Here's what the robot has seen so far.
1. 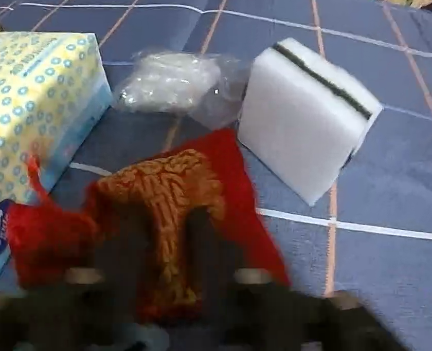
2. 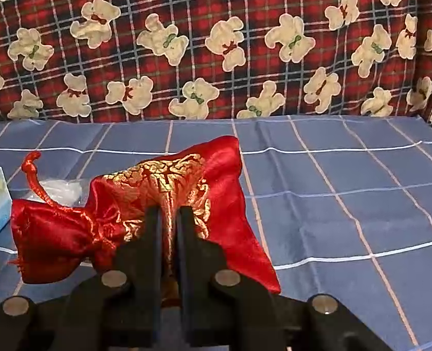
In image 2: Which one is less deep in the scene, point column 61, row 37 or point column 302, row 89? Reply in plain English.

Pretty sure it's point column 61, row 37.

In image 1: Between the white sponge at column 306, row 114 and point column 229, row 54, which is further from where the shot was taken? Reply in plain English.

I'd go with point column 229, row 54.

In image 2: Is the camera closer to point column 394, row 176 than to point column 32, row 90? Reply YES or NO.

YES.

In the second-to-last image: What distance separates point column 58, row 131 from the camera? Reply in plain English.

Approximately 138mm.

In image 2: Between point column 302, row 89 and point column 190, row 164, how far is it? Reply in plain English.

approx 379mm

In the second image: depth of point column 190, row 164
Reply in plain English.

136mm from the camera.

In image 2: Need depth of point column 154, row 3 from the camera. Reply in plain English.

Depth: 373mm.

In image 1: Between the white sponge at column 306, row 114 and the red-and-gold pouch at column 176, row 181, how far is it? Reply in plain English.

It's about 55mm.

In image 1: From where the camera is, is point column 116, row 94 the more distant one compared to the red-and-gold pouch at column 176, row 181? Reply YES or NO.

YES.

